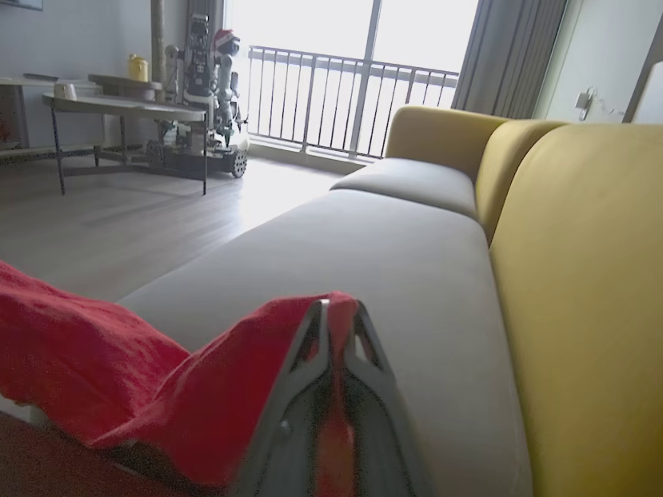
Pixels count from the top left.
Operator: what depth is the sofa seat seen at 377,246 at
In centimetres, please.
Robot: 81.0
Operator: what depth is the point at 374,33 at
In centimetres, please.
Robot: 353.0
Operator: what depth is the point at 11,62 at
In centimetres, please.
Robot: 235.1
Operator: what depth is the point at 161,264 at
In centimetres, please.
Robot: 146.1
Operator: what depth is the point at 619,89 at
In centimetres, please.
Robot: 146.9
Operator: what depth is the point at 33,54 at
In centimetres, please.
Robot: 246.6
